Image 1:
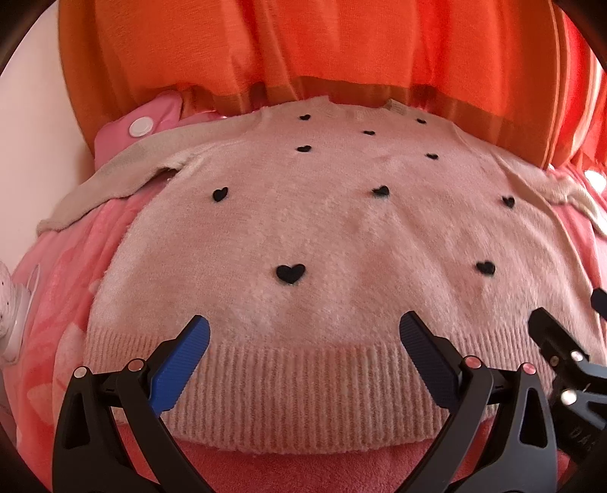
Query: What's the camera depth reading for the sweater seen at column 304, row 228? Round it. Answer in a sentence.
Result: The sweater seen at column 304, row 228 has a depth from the camera of 7 in.
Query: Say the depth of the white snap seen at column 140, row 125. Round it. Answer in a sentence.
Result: The camera sees the white snap seen at column 140, row 125 at a depth of 12 in.
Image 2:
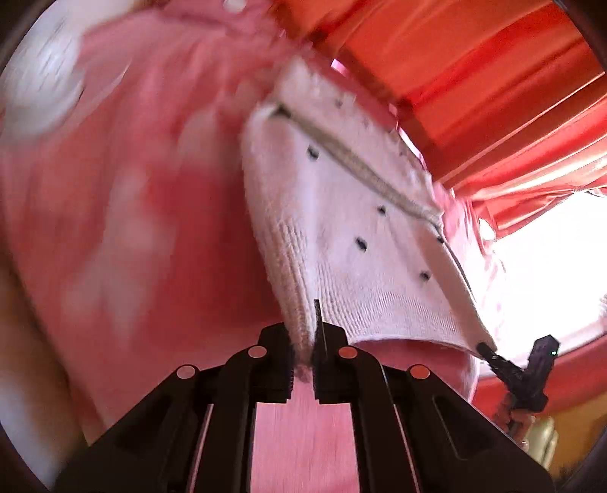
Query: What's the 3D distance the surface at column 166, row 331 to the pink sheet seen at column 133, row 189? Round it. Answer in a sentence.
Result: Taking depth into account, the surface at column 166, row 331 and the pink sheet seen at column 133, row 189 are 5 in apart.
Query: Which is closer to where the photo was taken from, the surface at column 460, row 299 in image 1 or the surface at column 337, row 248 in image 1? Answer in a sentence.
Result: In the comparison between the surface at column 460, row 299 in image 1 and the surface at column 337, row 248 in image 1, the closer to the camera is the surface at column 460, row 299 in image 1.
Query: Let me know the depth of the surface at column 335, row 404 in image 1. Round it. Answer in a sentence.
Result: Relative to the camera, the surface at column 335, row 404 in image 1 sits at a depth of 4 in.
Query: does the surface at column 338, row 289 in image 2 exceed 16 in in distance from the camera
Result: No.
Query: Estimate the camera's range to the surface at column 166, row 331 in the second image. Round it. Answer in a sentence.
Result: From the lens, the surface at column 166, row 331 in the second image is about 5 in away.
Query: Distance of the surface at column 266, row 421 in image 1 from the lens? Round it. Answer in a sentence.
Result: From where the picture was taken, the surface at column 266, row 421 in image 1 is about 3 in away.
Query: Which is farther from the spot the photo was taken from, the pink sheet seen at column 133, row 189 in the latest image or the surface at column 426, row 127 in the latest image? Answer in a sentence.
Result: Ranking the pink sheet seen at column 133, row 189 in the latest image and the surface at column 426, row 127 in the latest image by depth, the farther comes out as the surface at column 426, row 127 in the latest image.
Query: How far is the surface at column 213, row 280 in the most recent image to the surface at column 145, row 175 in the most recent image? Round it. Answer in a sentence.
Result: The distance separating the surface at column 213, row 280 in the most recent image and the surface at column 145, row 175 in the most recent image is roughly 4 in.
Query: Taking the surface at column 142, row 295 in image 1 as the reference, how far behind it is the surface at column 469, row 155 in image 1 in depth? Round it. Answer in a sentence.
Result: The offset in depth of the surface at column 469, row 155 in image 1 relative to the surface at column 142, row 295 in image 1 is 6 in.
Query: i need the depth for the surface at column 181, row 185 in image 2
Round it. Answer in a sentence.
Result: Seen from the camera, the surface at column 181, row 185 in image 2 lies at a depth of 7 in.
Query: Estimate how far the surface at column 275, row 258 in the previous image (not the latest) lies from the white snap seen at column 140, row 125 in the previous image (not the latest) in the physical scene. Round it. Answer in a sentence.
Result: The white snap seen at column 140, row 125 in the previous image (not the latest) and the surface at column 275, row 258 in the previous image (not the latest) are 15 in apart.
